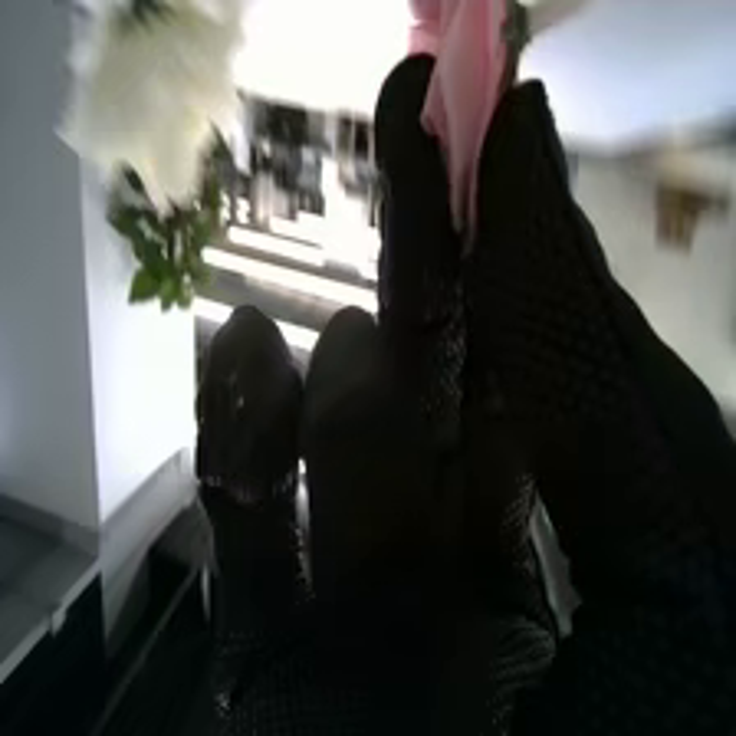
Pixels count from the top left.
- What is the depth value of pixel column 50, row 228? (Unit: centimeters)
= 241.6
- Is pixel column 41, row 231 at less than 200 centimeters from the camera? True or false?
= False
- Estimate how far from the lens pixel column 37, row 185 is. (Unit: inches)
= 93.7
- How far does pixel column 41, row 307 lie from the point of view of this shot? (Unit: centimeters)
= 247.6
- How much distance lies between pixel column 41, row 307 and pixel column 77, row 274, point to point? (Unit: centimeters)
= 28.5
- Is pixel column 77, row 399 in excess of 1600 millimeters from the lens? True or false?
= True
